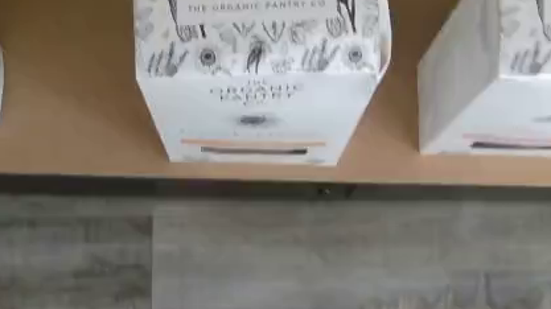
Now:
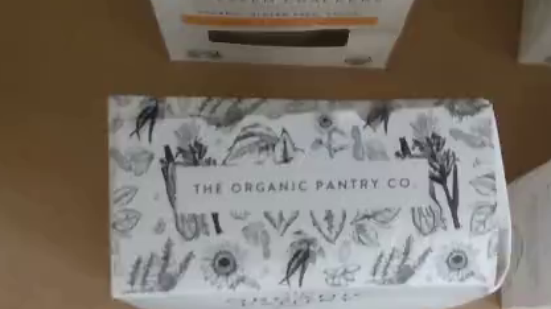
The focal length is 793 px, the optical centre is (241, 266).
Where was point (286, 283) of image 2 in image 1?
[247, 71]
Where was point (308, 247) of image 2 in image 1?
[261, 46]
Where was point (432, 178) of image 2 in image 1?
[339, 0]
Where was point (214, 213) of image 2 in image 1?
[201, 24]
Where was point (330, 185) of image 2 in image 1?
[275, 5]
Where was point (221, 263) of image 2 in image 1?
[205, 57]
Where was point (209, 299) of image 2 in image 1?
[199, 86]
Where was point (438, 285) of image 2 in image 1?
[344, 73]
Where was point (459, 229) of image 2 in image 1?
[355, 33]
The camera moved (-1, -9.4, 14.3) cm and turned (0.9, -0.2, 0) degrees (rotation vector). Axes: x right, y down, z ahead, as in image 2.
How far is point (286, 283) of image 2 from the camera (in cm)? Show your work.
In image 1: (247, 71)
Lens distortion: small
Corrected for the turn = (247, 71) rotated by (-0.9, 0.2, 0) degrees = (250, 84)
Parallax in y = 84 − 283 = -199 px
Pixels from centre = 84 − 266 = -182 px
Depth = (focal length × move down − pixels from centre × move ahead) ÷ parallax = (793 × (-9.4) − (-182) × 14.3) ÷ (-199) = (-7454.2 − (-2602.6)) ÷ (-199) = -4851.6 ÷ (-199) = 24.4 cm
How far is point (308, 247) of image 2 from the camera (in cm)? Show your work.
In image 1: (261, 46)
Lens distortion: small
Corrected for the turn = (261, 46) rotated by (-0.9, 0.2, 0) degrees = (264, 59)
Parallax in y = 59 − 247 = -188 px
Pixels from centre = 59 − 266 = -207 px
Depth = (focal length × move down − pixels from centre × move ahead) ÷ parallax = (793 × (-9.4) − (-207) × 14.3) ÷ (-188) = (-7454.2 − (-2960.1)) ÷ (-188) = -4494.1 ÷ (-188) = 23.9 cm
